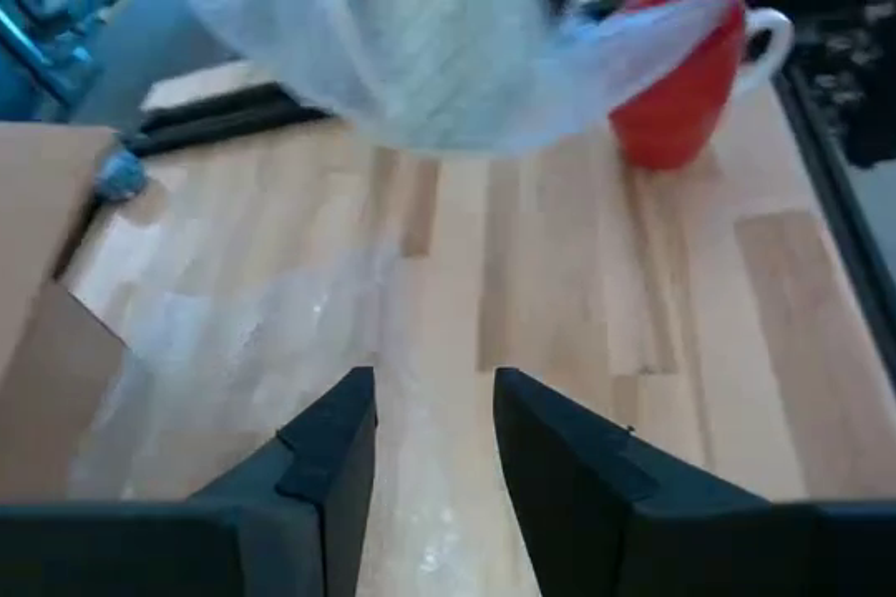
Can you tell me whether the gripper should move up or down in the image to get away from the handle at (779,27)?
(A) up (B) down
(B)

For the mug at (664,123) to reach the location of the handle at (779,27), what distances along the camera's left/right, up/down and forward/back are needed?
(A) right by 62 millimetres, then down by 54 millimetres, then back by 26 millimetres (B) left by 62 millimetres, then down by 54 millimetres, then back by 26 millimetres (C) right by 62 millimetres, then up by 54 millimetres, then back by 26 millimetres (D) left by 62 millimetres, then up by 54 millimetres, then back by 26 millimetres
(C)

